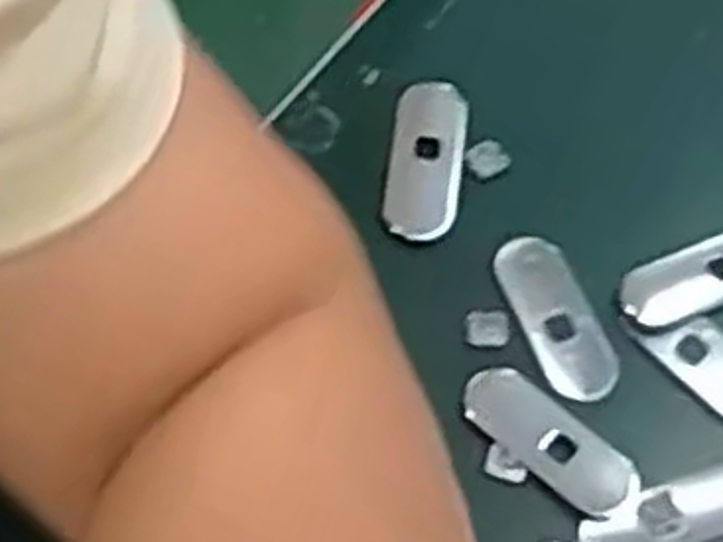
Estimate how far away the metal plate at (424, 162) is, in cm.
37.1
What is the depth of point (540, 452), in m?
0.337
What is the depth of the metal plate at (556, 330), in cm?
35.4
